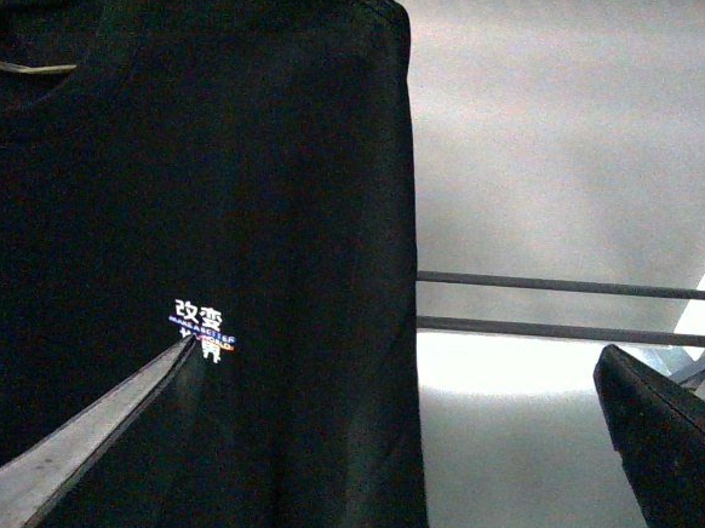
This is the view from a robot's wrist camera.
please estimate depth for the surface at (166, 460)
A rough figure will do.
3 in.
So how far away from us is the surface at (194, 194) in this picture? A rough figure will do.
9 in.
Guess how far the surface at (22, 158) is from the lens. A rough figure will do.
9 in.
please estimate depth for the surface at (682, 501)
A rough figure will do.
3 in.
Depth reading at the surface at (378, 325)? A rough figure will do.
9 in.
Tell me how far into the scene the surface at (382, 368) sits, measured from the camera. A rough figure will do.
10 in.
